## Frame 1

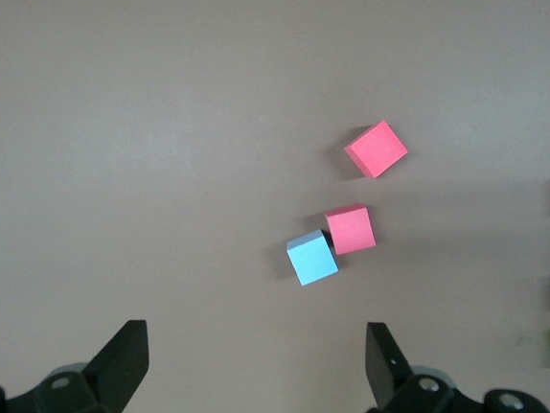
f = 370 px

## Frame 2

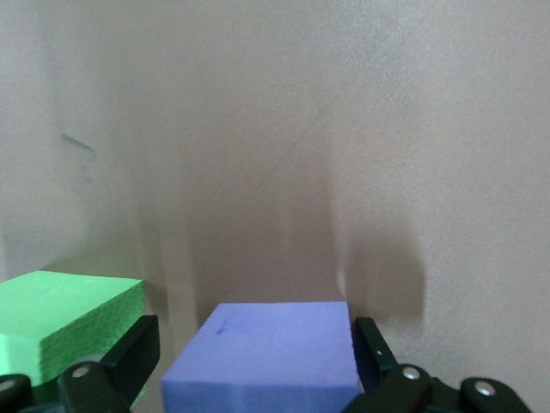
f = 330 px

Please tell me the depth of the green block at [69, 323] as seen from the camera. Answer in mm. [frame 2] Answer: 117
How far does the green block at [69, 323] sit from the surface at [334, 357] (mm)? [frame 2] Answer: 93
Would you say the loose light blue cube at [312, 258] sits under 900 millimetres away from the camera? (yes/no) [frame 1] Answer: Yes.
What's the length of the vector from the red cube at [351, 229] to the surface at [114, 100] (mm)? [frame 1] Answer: 430
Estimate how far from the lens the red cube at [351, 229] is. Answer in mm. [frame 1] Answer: 552
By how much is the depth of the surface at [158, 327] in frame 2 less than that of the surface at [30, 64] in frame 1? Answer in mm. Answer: 435
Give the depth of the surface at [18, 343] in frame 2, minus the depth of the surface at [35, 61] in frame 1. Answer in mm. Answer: -491
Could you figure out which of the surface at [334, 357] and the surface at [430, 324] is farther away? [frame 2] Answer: surface at [430, 324]
